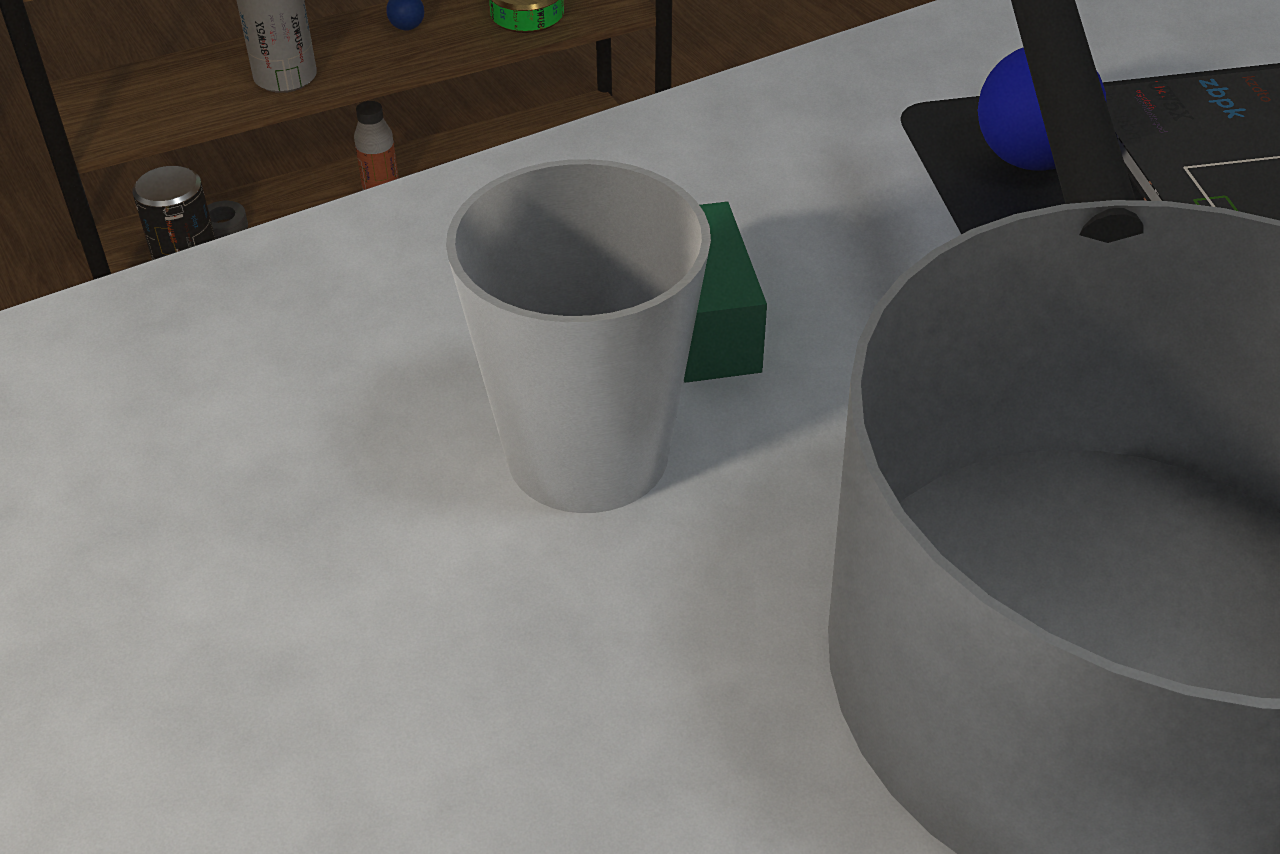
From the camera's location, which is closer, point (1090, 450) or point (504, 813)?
point (504, 813)

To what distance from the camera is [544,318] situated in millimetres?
474

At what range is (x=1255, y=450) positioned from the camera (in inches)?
21.27

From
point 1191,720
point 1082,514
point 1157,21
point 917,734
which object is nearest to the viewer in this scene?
point 1191,720

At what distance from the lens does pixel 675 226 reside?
0.528 metres

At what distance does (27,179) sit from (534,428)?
157.2 centimetres

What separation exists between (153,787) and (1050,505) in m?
0.322

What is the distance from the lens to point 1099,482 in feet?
1.830

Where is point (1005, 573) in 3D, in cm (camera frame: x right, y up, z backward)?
(12.7, -5.1, -52.7)

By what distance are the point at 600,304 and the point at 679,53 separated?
158.6 centimetres

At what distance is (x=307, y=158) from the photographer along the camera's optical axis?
1.910 m

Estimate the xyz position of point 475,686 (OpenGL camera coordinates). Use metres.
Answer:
(-0.054, -0.086, -0.501)

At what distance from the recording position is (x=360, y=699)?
0.497 metres

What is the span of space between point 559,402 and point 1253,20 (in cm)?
50.3

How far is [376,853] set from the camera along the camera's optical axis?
18.01 inches

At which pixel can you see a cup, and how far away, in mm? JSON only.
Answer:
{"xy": [591, 371], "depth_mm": 491}

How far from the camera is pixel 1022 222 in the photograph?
1.608 feet

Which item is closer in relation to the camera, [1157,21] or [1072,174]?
[1072,174]
